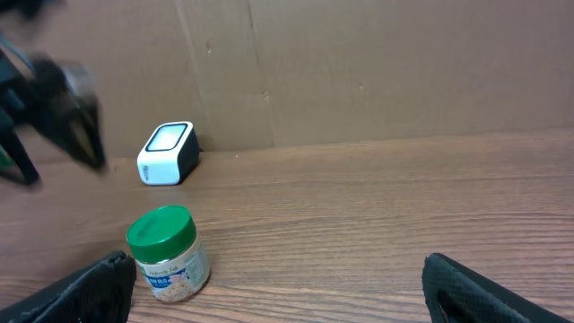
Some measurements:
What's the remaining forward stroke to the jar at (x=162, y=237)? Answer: 6.0 inches ahead.
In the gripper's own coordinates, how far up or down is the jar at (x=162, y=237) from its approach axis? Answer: Move the gripper 4.5 inches down.
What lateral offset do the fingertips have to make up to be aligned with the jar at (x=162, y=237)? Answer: Estimate: 4.7 inches to the left.
